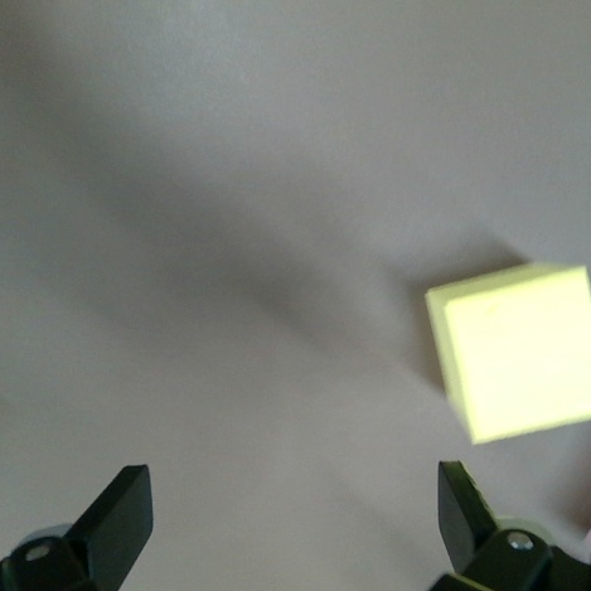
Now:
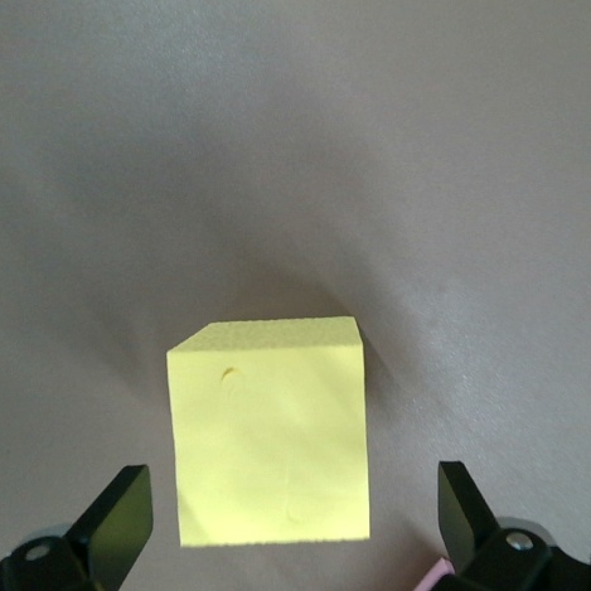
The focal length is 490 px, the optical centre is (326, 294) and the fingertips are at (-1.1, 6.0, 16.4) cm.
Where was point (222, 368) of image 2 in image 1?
[488, 305]
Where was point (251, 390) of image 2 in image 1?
[511, 317]
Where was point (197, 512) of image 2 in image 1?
[485, 410]
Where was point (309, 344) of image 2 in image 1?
[544, 278]
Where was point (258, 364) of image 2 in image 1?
[513, 298]
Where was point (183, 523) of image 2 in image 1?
[475, 421]
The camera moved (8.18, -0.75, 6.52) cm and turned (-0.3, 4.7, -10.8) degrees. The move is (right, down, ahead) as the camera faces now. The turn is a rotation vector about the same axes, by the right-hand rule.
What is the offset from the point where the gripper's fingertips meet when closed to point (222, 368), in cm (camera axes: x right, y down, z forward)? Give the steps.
Same point in image 1: (488, 305)
Lens distortion: small
Corrected for the turn = (488, 305) rotated by (0.3, -4.7, 10.8) degrees = (440, 328)
Parallax in x = 440 - 222 = 218 px
Pixels from centre = 440 - 326 = 114 px
Depth = (focal length * move right - pixels from centre * move ahead) / parallax = (490 * 8.18 - 114 * 6.52) / 218 = (4008.2 - 743.28) / 218 = 3264.92 / 218 = 15.0 cm
Right of the camera = (x - centre x) * depth / focal length = (222 - 326) * 15.0 / 490 = -3.2 cm
Down from the camera = (y - centre y) * depth / focal length = (368 - 294) * 15.0 / 490 = 2.3 cm
From the fingertips = (right, down, depth) - fingertips = (-3.2, 2.3, 15.0) - (-1.1, 6.0, 16.4) = (-2.1, -3.7, -1.4) cm
Between the fingers? no
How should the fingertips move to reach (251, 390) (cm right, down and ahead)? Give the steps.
Same point in image 1: (511, 317)
Lens distortion: small
Corrected for the turn = (511, 317) rotated by (0.3, -4.7, 10.8) degrees = (459, 343)
Parallax in x = 459 - 251 = 208 px
Pixels from centre = 459 - 326 = 133 px
Depth = (focal length * move right - pixels from centre * move ahead) / parallax = (490 * 8.18 - 133 * 6.52) / 208 = (4008.2 - 867.16) / 208 = 3141.04 / 208 = 15.1 cm
Right of the camera = (x - centre x) * depth / focal length = (251 - 326) * 15.1 / 490 = -2.3 cm
Down from the camera = (y - centre y) * depth / focal length = (390 - 294) * 15.1 / 490 = 3.0 cm
From the fingertips = (right, down, depth) - fingertips = (-2.3, 3.0, 15.1) - (-1.1, 6.0, 16.4) = (-1.2, -3.0, -1.3) cm
Between the fingers? no
